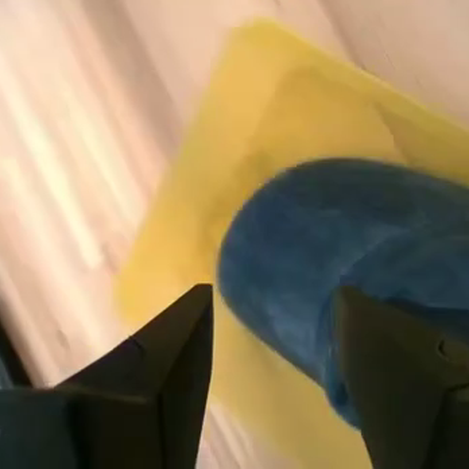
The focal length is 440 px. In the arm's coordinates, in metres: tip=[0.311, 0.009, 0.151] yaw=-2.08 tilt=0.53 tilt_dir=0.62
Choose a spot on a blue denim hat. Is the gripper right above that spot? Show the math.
Blue denim hat: pixel (359, 224)
Spot straight below the gripper: (361, 248)
Offset right in the image ≈ -0.004 m
Offset up in the image ≈ 0.009 m
Image right, in the arm's axes = (cos(yaw), sin(yaw)) = (cos(-2.08), sin(-2.08)) = (-0.487, -0.873)
Image up, in the arm's axes = (-sin(yaw), cos(yaw)) = (0.873, -0.487)
Move = offset right · image right + offset up · image up = -0.004 · (-0.487, -0.873) + 0.009 · (0.873, -0.487) = (0.010, -0.001) m
New position = tip + move = (0.311, 0.009) + (0.010, -0.001) = (0.321, 0.008) m
Distance to move = √(0.010² + (-0.001)²) = 0.010 m
Lined up (within 0.02 m)? 0.010 < 0.02, so yes
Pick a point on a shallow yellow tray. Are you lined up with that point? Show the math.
Shallow yellow tray: pixel (295, 109)
Spot straight below the gripper: (361, 248)
Offset right in the image ≈ -0.055 m
Offset up in the image ≈ 0.071 m
Image right, in the arm's axes = (cos(yaw), sin(yaw)) = (cos(-2.08), sin(-2.08)) = (-0.487, -0.873)
Image up, in the arm's axes = (-sin(yaw), cos(yaw)) = (0.873, -0.487)
Move = offset right · image right + offset up · image up = -0.055 · (-0.487, -0.873) + 0.071 · (0.873, -0.487) = (0.089, 0.013) m
New position = tip + move = (0.311, 0.009) + (0.089, 0.013) = (0.400, 0.022) m
Distance to move = √(0.089² + 0.013²) = 0.090 m
Lined up (within 0.02 m)? 0.090 ≥ 0.02, so no
